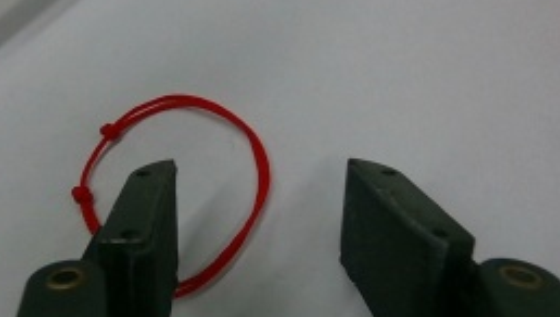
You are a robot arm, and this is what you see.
Looking at this photo, what's the depth of the spot at column 259, row 270?
[A] 0.113 m
[B] 0.078 m
[C] 0.038 m
[D] 0.054 m
Answer:
[A]
What's the spatial distance between the spot at column 259, row 270 and the spot at column 331, row 140?
[A] 0.019 m
[B] 0.013 m
[C] 0.039 m
[D] 0.027 m
Answer:
[C]
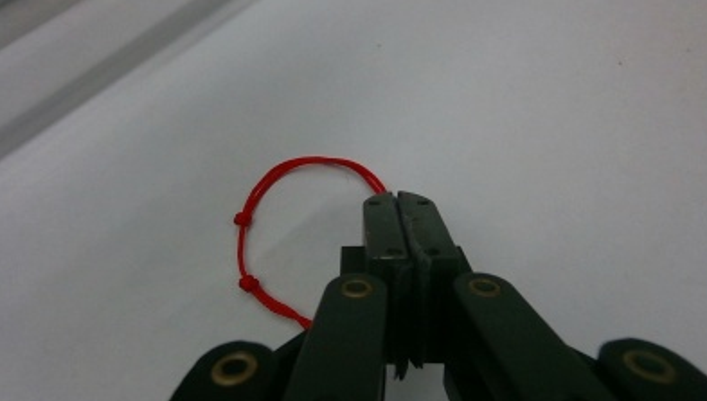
Looking at this photo, what's the depth of the spot at column 20, row 119?
[A] 0.061 m
[B] 0.132 m
Answer:
[B]
What's the spatial distance between the spot at column 344, row 45 and the spot at column 290, row 38?
[A] 0.053 m
[B] 0.020 m
[C] 0.033 m
Answer:
[B]
